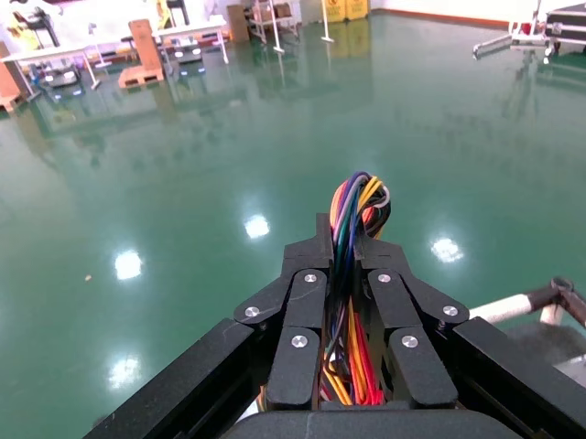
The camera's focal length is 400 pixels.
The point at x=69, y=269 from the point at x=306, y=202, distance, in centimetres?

Approx. 137.9 cm

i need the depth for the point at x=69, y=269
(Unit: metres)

Approx. 2.233 m

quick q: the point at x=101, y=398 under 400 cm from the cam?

Yes

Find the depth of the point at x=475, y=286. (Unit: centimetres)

Approx. 169.7 cm

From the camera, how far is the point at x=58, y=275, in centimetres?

Approx. 219.7 cm

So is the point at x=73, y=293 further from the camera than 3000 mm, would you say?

No

